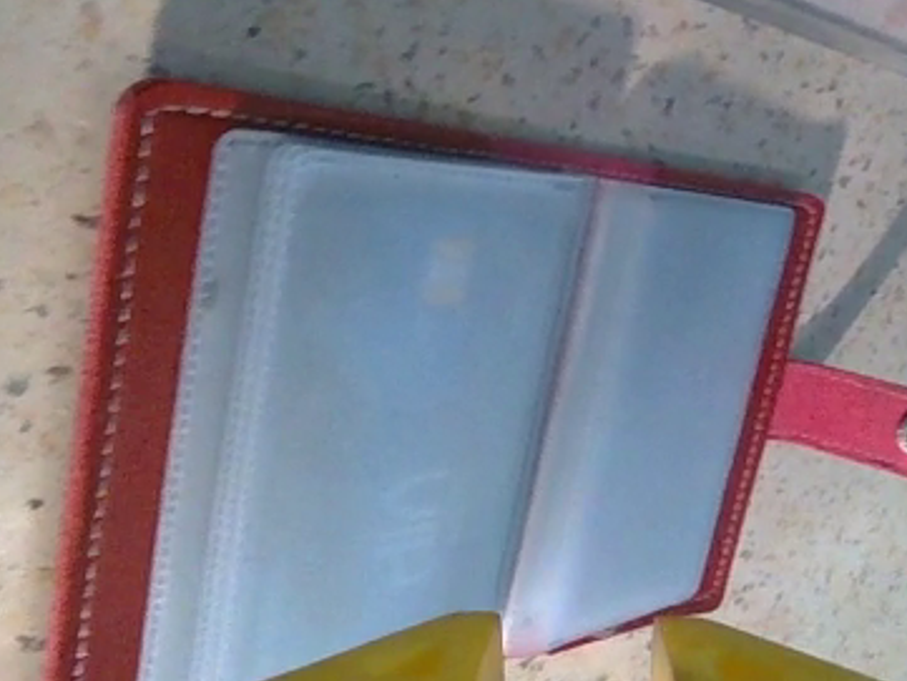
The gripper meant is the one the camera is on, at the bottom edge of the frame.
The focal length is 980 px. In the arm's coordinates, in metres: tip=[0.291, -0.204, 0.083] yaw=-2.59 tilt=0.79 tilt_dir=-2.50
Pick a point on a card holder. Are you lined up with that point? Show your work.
Card holder: at (111, 461)
Going straight down, the gripper lands at: (258, 430)
Gap right in the picture ≈ -0.018 m
Gap up in the picture ≈ 0.002 m
Picture right, in the arm's axes = (cos(yaw), sin(yaw)) = (cos(-2.59), sin(-2.59)) = (-0.852, -0.524)
Picture up, in the arm's axes = (-sin(yaw), cos(yaw)) = (0.524, -0.852)
Move = gap right × picture right + gap up × picture up = -0.018 × (-0.852, -0.524) + 0.002 × (0.524, -0.852) = (0.016, 0.008) m
Goal = tip + move = (0.291, -0.204) + (0.016, 0.008) = (0.307, -0.196) m
Distance to move = √(0.016² + 0.008²) = 0.018 m
Lined up (within 0.02 m)? 0.018 < 0.02, so yes
